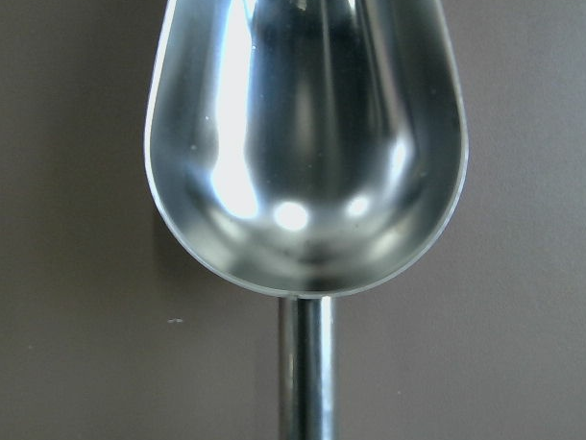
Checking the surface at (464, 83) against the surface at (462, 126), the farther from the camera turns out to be the surface at (464, 83).
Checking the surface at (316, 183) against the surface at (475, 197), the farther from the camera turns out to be the surface at (475, 197).
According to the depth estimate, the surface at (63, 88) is 0.172 m from the camera.
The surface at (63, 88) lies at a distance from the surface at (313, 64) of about 0.097 m.
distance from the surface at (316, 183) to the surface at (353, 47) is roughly 0.050 m
